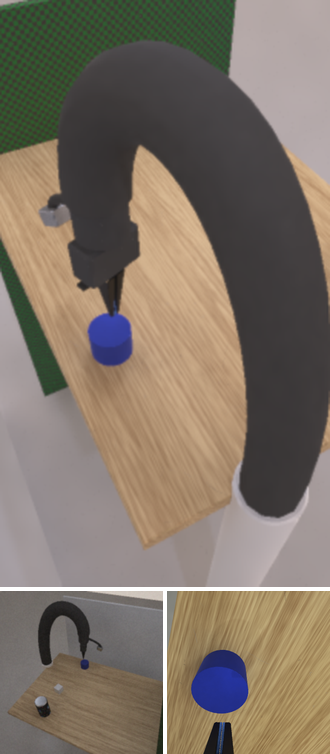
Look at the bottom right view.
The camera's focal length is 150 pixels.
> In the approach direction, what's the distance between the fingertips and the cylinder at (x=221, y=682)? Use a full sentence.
Along the tool axis, the cylinder at (x=221, y=682) sits beyond the tool tip by 3.5 cm.
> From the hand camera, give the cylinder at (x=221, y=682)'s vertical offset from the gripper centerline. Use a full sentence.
The vertical component of the cylinder at (x=221, y=682)'s offset from the gripper axis, in the wrist image, is 2.0 cm up.
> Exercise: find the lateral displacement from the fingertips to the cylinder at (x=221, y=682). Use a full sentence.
The off-center distance of the cylinder at (x=221, y=682) from the gripper centerline is 0.4 cm left.
